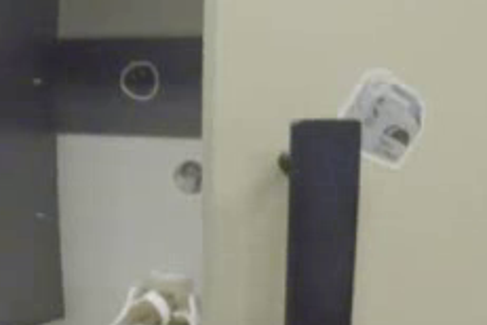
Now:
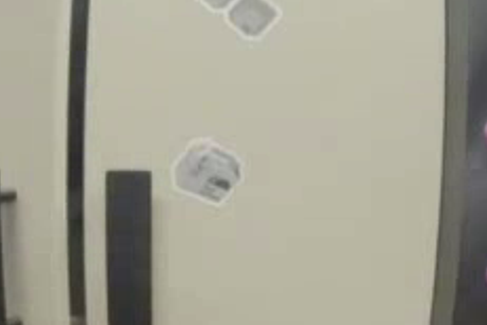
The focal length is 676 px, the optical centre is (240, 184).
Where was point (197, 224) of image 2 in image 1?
hidden
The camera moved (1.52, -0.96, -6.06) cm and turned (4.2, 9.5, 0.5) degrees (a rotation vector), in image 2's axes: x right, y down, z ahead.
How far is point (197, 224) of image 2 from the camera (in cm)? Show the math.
In image 1: hidden, so can't triangulate
Depth ≈ 44.3 cm
